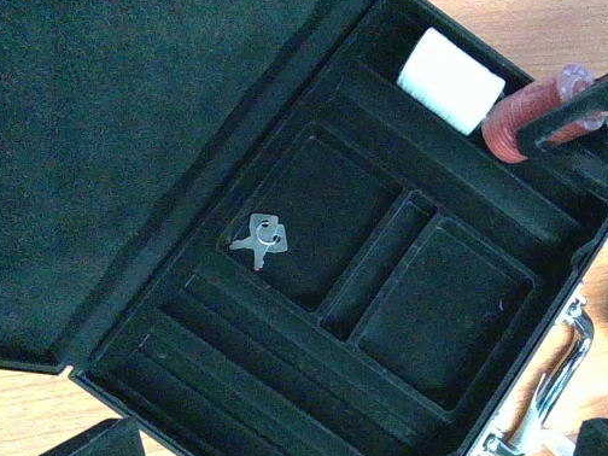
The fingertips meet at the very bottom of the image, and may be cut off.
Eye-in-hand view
the lid at (106, 94) alignment move from the gripper axis - 106 mm left, 58 mm up.
the black case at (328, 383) offset from gripper (L/R) - 17 mm left.
depth to the lid at (106, 94) - 197 mm.
distance camera to the black case - 272 mm.
